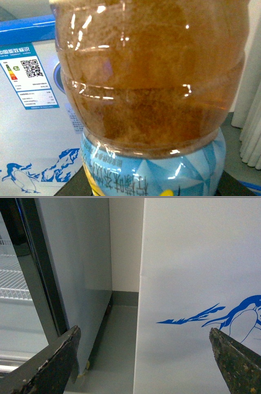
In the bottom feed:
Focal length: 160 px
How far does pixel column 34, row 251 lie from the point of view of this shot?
I'd say 10.7 in.
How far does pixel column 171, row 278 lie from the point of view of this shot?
I'd say 10.0 in.
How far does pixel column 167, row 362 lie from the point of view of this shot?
I'd say 14.3 in.
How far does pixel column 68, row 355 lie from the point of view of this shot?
I'd say 3.3 in.
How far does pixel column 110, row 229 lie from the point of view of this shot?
I'd say 30.1 in.
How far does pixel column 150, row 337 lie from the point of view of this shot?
I'd say 12.8 in.
